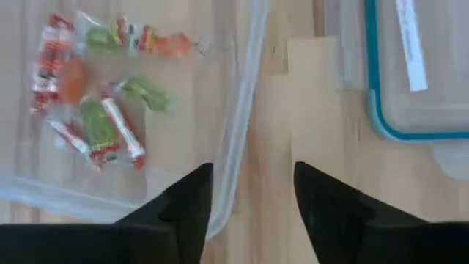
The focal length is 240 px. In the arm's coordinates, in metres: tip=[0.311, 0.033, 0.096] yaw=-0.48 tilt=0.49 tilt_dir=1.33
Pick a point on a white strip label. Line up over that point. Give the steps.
White strip label: pixel (409, 42)
Going straight down, the gripper lands at: (258, 166)
Offset right in the picture: about 0.126 m
Offset up in the picture: about 0.103 m
Picture right, in the arm's axes = (cos(yaw), sin(yaw)) = (cos(-0.48), sin(-0.48)) = (0.887, -0.462)
Picture up, in the arm's axes = (-sin(yaw), cos(yaw)) = (0.462, 0.887)
Move = offset right * picture right + offset up * picture up = 0.126 * (0.887, -0.462) + 0.103 * (0.462, 0.887) = (0.159, 0.033) m
Target = tip + move = (0.311, 0.033) + (0.159, 0.033) = (0.470, 0.066) m
Distance to move = sqrt(0.159^2 + 0.033^2) = 0.162 m
Lined up already (within 0.02 m)? 0.162 >= 0.02, so no
